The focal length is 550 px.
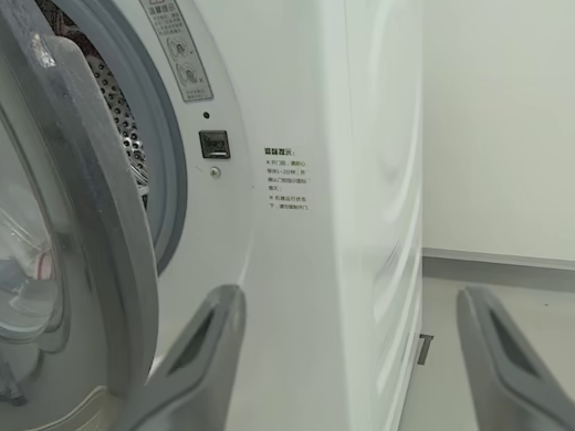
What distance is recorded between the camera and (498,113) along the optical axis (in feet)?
2.95

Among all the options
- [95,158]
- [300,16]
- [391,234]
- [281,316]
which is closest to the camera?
[95,158]

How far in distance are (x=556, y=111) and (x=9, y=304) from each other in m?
0.81

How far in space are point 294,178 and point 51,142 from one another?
16.7 centimetres

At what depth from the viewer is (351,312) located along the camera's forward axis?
17.02 inches

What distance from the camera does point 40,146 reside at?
0.885ft

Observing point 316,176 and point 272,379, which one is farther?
point 272,379

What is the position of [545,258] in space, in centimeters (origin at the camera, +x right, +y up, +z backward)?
(47.7, -7.5, -97.8)

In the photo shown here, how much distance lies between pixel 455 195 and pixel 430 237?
9.8cm

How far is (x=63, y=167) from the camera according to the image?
26.3 centimetres

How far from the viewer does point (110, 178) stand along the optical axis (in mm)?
273

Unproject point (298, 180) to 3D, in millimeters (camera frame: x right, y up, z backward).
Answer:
(8, 24, -384)

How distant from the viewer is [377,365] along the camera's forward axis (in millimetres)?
526

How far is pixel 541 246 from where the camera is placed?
3.181 ft

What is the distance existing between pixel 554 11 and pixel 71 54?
758mm

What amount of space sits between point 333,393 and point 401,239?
0.22m

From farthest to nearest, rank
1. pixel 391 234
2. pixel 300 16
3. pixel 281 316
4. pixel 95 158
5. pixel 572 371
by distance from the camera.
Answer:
pixel 572 371 → pixel 391 234 → pixel 281 316 → pixel 300 16 → pixel 95 158

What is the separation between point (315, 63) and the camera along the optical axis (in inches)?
13.81

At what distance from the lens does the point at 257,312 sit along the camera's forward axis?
1.454 feet

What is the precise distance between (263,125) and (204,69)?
6.0 centimetres

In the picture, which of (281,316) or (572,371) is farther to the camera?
(572,371)

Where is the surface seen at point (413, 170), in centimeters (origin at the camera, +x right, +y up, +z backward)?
(14.7, 5.3, -64.5)
